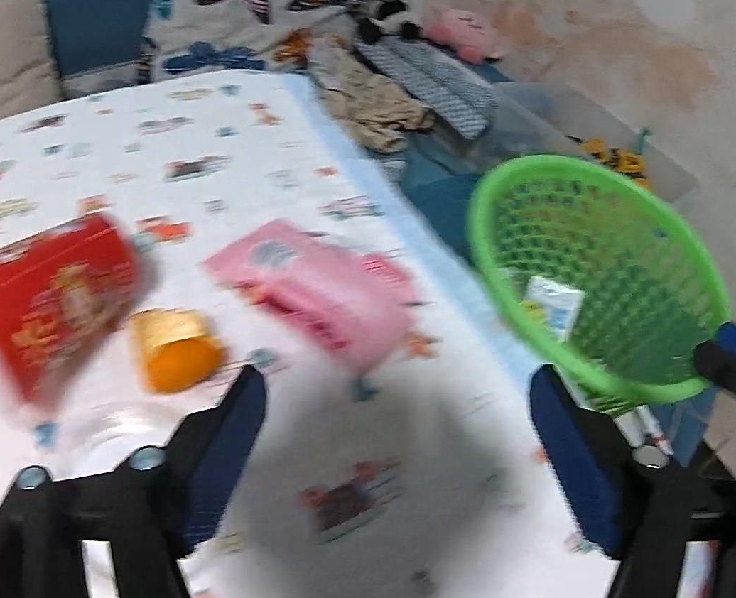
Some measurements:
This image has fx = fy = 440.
| farther object (the spot at pixel x=163, y=84 | the spot at pixel x=316, y=473) | spot at pixel x=163, y=84 |
| depth to the spot at pixel x=410, y=411 (millimeters) | 245 |
| depth reading for the spot at pixel x=361, y=506 (millimeters) | 203 |
| depth separation the spot at pixel x=154, y=403 to the spot at pixel x=491, y=428 (millimeters) | 33 |
| distance camera to the spot at pixel x=403, y=69 (millimeters) | 1092 |
| measured distance the spot at pixel x=154, y=403 to the spot at pixel x=316, y=473 (millimeters) | 94 |
| range the spot at pixel x=403, y=69 to the spot at pixel x=361, y=506 (millimeters) | 1159 |
| 3D dist the spot at pixel x=410, y=411 to the spot at pixel x=163, y=84 (millimeters) | 460 |
